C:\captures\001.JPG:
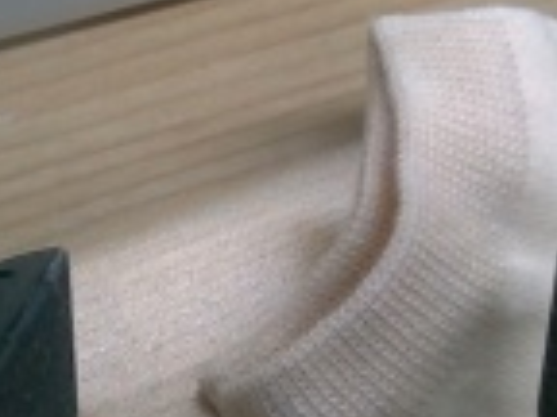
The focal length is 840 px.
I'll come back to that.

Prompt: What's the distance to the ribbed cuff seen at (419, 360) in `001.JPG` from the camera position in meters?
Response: 0.108 m

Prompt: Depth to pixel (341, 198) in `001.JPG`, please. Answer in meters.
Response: 0.141 m

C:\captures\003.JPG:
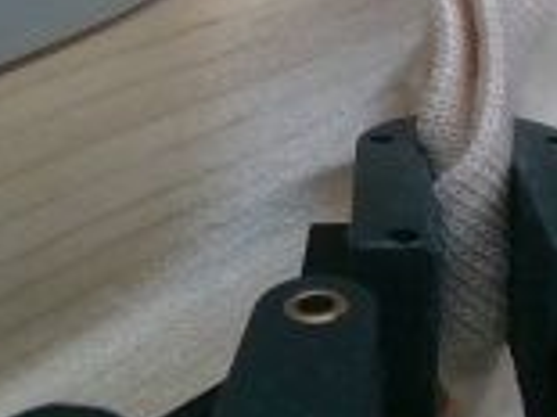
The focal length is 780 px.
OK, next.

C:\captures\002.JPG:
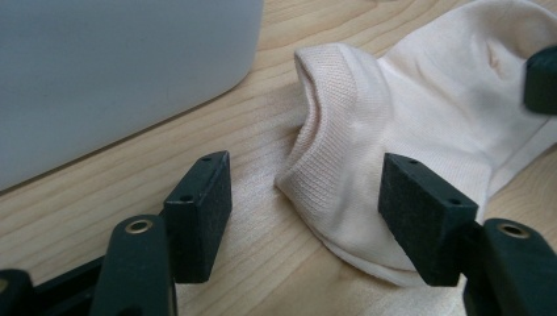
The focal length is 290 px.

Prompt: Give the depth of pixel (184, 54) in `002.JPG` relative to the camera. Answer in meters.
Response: 0.099 m

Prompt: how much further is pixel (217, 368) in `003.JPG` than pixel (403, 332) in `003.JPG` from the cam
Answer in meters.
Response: 0.031 m

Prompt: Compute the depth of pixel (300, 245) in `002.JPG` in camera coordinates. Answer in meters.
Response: 0.104 m

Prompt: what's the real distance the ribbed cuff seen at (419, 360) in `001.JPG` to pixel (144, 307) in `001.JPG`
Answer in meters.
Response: 0.041 m

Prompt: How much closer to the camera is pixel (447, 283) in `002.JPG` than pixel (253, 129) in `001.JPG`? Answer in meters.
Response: 0.077 m

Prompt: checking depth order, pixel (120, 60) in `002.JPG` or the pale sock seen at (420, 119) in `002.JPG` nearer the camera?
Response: Pixel (120, 60) in `002.JPG`

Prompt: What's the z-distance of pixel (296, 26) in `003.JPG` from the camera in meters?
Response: 0.138 m

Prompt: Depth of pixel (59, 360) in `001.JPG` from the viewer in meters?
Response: 0.090 m

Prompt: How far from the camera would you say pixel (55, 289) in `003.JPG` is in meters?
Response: 0.112 m

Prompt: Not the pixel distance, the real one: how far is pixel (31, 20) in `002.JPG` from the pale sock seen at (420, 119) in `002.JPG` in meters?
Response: 0.135 m

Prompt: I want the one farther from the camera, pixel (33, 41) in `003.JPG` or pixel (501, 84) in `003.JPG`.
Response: Pixel (33, 41) in `003.JPG`

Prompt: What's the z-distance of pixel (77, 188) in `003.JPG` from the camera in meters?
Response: 0.119 m

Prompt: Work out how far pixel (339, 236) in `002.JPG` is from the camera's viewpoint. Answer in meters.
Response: 0.103 m

